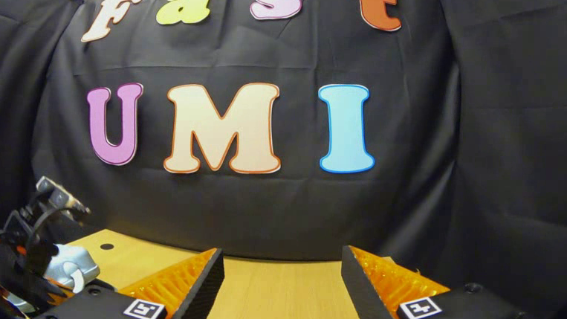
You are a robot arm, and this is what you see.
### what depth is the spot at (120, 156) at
That's 68.0 centimetres.

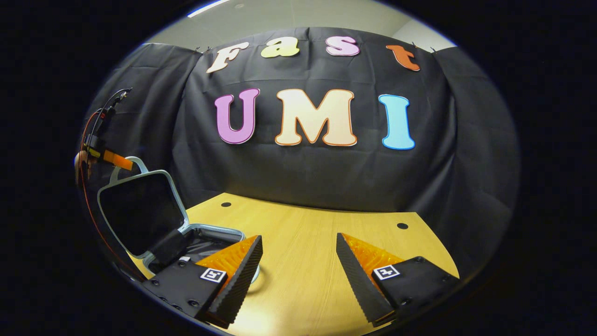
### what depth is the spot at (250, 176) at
That's 75.0 centimetres.

